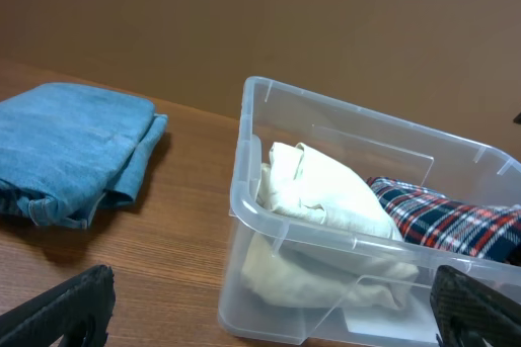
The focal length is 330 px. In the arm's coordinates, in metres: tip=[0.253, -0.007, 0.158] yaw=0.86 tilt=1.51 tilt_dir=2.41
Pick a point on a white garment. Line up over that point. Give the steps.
White garment: pixel (313, 191)
Where the gripper would land: below the picture
Gap right in the picture: about 0.070 m
Gap up in the picture: about 0.212 m
Picture right, in the arm's axes = (cos(yaw), sin(yaw)) = (cos(0.86), sin(0.86)) = (0.652, 0.758)
Picture up, in the arm's axes = (-sin(yaw), cos(yaw)) = (-0.758, 0.652)
Move = gap right * picture right + gap up * picture up = 0.070 * (0.652, 0.758) + 0.212 * (-0.758, 0.652) = (-0.115, 0.191) m
Goal = tip + move = (0.253, -0.007) + (-0.115, 0.191) = (0.138, 0.184) m
Distance to move = sqrt((-0.115)^2 + 0.191^2) = 0.223 m
Lined up before moving (within 0.02 m)? 0.223 >= 0.02, so no
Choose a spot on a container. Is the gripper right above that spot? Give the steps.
Container: pixel (386, 146)
Where the gripper would land: below the picture
Gap right in the picture: about 0.182 m
Gap up in the picture: about 0.342 m
Picture right, in the arm's axes = (cos(yaw), sin(yaw)) = (cos(0.86), sin(0.86)) = (0.652, 0.758)
Picture up, in the arm's axes = (-sin(yaw), cos(yaw)) = (-0.758, 0.652)
Move = gap right * picture right + gap up * picture up = 0.182 * (0.652, 0.758) + 0.342 * (-0.758, 0.652) = (-0.141, 0.361) m
Goal = tip + move = (0.253, -0.007) + (-0.141, 0.361) = (0.112, 0.354) m
Distance to move = sqrt((-0.141)^2 + 0.361^2) = 0.388 m
Lined up (within 0.02 m)? 0.388 >= 0.02, so no
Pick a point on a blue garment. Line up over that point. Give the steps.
Blue garment: pixel (50, 150)
Where the gripper would land: below the picture
Gap right in the picture: about -0.184 m
Gap up in the picture: about 0.207 m
Picture right, in the arm's axes = (cos(yaw), sin(yaw)) = (cos(0.86), sin(0.86)) = (0.652, 0.758)
Picture up, in the arm's axes = (-sin(yaw), cos(yaw)) = (-0.758, 0.652)
Move = gap right * picture right + gap up * picture up = -0.184 * (0.652, 0.758) + 0.207 * (-0.758, 0.652) = (-0.277, -0.005) m
Goal = tip + move = (0.253, -0.007) + (-0.277, -0.005) = (-0.024, -0.012) m
Distance to move = sqrt((-0.277)^2 + (-0.005)^2) = 0.277 m
Lined up before moving (within 0.02 m)? 0.277 >= 0.02, so no
